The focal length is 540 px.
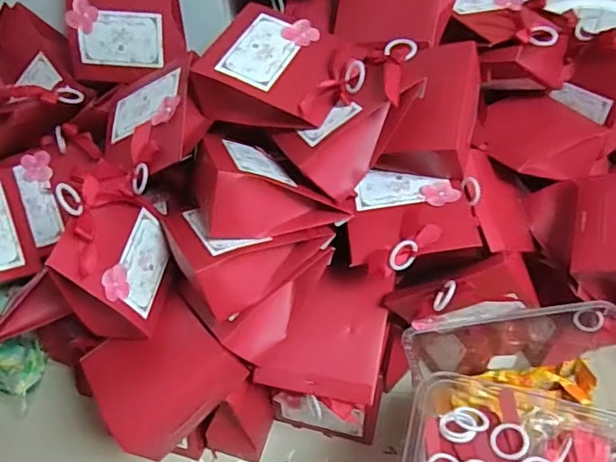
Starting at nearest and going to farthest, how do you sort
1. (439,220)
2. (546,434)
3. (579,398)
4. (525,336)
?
(546,434) < (439,220) < (579,398) < (525,336)

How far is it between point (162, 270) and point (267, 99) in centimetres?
25.3

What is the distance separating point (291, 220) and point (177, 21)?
0.361 m

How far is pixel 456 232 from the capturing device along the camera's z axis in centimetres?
63.3

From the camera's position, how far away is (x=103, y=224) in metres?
0.594

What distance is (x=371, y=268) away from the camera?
24.00 inches

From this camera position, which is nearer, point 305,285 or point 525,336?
point 305,285

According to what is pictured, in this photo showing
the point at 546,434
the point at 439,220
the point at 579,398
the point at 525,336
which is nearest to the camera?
the point at 546,434

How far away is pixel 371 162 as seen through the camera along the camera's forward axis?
64.0 cm

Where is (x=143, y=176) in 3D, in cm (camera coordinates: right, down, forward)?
(-19.2, -6.4, 63.1)

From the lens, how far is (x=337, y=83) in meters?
0.641

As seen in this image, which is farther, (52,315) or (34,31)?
(34,31)

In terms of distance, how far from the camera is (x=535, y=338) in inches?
32.78

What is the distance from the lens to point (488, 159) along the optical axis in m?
0.763

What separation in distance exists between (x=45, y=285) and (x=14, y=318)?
5.6 cm

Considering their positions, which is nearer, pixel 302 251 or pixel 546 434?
pixel 546 434

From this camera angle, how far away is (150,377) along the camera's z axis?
25.28 inches

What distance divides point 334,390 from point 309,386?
3.0cm

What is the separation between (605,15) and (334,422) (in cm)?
86.7

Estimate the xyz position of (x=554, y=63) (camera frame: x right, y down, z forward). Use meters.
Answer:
(0.345, -0.235, 0.759)

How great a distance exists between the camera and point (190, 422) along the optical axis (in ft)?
2.081

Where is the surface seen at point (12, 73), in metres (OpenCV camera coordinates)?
(-0.454, -0.242, 0.825)

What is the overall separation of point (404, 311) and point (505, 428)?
0.571 ft
